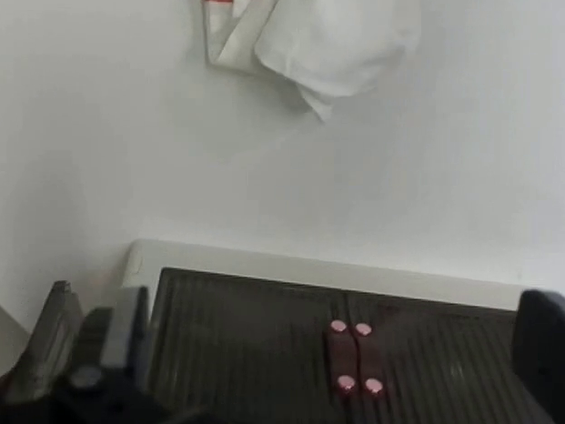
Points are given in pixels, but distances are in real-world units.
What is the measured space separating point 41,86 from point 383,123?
0.345 m

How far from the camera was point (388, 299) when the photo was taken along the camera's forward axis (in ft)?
2.384

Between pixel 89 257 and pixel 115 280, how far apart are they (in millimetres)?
42

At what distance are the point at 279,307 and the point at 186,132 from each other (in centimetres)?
20.6

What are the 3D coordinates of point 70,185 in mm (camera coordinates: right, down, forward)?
(-233, -30, 716)

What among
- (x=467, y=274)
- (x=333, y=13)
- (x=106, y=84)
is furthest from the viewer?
(x=467, y=274)

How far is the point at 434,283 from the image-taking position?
76.2 cm

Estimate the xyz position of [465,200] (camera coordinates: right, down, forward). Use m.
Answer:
(0.188, -0.011, 0.723)

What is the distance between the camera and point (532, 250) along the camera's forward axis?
0.755 meters

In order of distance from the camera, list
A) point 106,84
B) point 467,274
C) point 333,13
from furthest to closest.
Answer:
point 467,274, point 106,84, point 333,13

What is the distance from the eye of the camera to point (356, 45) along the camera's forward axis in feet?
1.861

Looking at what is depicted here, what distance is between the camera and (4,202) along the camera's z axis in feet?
2.391

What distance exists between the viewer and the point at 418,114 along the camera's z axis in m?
0.673

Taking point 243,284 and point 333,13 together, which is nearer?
point 333,13

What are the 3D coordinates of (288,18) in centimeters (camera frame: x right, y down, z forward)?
(0.4, -15.9, 56.0)

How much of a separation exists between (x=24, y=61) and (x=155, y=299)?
0.274 m

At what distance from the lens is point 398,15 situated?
0.589m

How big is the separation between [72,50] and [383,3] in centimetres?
29.6

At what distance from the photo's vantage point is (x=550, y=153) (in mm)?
695

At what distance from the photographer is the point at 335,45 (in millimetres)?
562

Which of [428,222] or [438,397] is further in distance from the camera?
[428,222]

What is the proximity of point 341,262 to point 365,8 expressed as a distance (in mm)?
300

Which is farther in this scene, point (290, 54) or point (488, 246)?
point (488, 246)
